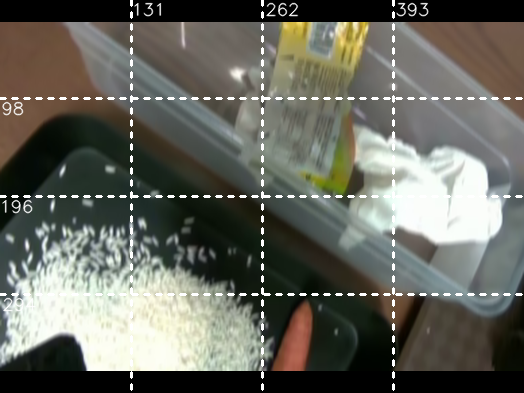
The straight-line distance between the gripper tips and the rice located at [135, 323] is 21.7 centimeters.
